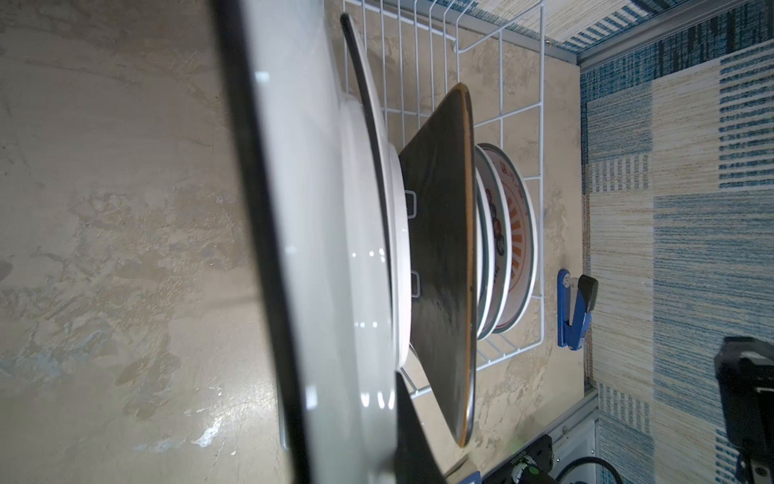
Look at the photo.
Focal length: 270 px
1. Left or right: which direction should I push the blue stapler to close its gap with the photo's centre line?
left
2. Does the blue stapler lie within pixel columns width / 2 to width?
yes
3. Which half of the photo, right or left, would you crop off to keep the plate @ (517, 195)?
left
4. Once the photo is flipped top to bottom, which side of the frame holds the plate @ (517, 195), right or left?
right
